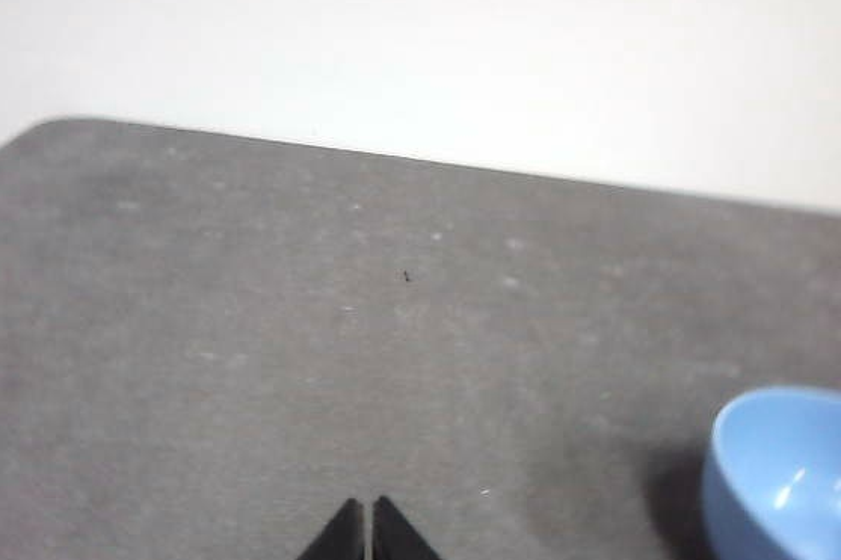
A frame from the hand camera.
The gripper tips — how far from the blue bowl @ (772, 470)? about 25.6 centimeters
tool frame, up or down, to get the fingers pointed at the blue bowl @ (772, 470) down
